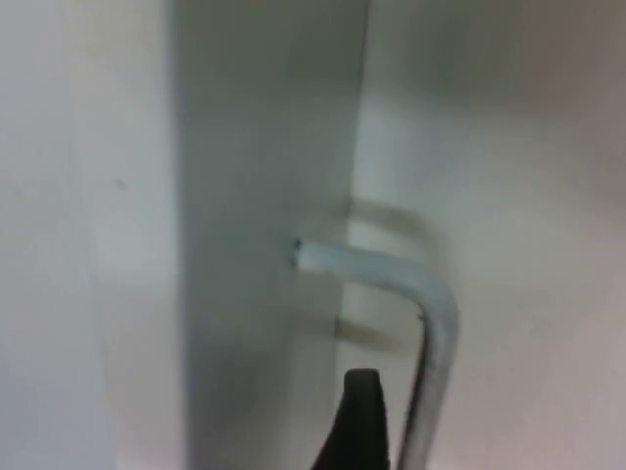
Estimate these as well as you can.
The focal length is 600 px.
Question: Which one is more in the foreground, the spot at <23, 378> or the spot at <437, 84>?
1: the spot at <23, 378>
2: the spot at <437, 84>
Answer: 2

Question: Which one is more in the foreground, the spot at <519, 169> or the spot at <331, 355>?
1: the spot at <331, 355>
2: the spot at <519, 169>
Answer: 2

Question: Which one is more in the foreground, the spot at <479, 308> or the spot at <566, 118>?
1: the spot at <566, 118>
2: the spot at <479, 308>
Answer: 1

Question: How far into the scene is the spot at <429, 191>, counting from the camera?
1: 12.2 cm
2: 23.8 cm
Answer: 1

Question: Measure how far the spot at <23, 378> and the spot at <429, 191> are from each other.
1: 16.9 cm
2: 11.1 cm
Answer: 1

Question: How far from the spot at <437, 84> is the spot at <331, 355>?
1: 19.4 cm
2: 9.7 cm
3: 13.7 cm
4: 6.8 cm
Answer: 4

